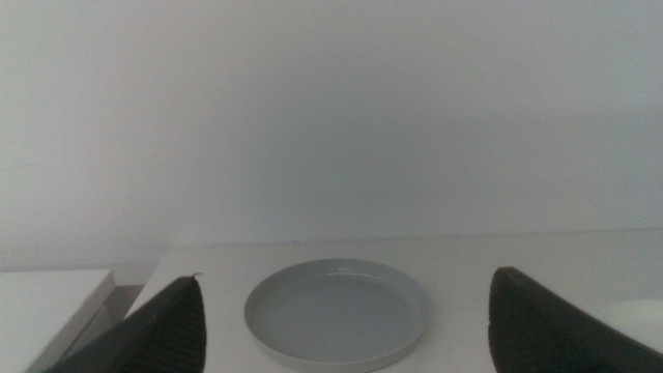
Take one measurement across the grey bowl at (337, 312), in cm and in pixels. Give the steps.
Real span ≈ 18.1 cm
Edges: (244, 316), (428, 316)
Span in the image = 428 - 244 = 184 px
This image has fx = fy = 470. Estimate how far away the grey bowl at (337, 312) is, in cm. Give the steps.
Depth = focal length · real span / span in the image = 470 · 18.1 / 184 = 46.2 cm
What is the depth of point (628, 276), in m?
0.54
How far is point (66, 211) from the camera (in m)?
0.63
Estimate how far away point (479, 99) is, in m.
0.60
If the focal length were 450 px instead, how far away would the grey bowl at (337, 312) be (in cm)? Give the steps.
Depth = focal length · real span / span in the image = 450 · 18.1 / 184 = 44.3 cm
